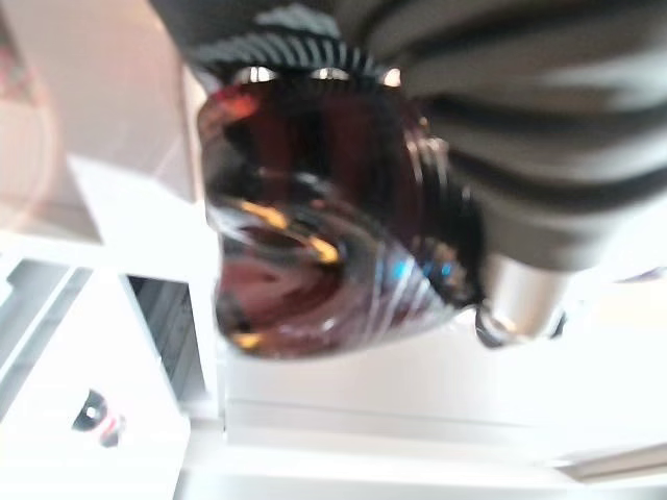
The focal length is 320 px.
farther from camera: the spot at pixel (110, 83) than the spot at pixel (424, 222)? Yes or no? Yes.
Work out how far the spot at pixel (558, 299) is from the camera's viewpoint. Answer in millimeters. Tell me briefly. The spot at pixel (558, 299) appears at a camera distance of 68 mm.
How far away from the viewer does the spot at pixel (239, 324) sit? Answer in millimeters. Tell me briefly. Measured from the camera, the spot at pixel (239, 324) is 78 mm away.
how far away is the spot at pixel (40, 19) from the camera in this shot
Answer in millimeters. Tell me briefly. The depth of the spot at pixel (40, 19) is 84 mm.
